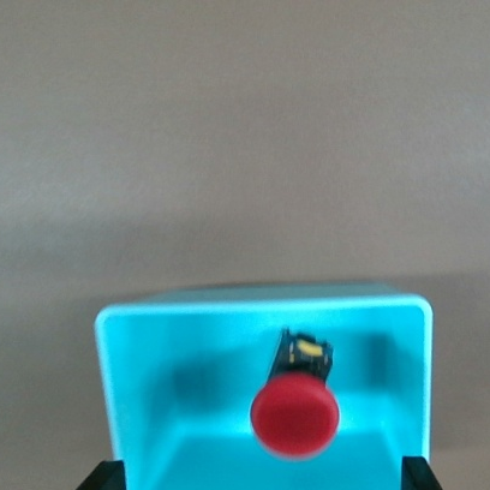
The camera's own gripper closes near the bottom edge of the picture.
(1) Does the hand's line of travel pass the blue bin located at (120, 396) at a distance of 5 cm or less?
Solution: No
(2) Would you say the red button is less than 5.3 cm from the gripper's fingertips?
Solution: Yes
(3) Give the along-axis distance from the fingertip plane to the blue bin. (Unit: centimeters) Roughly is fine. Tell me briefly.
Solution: Roughly 5 cm ahead of the tips.
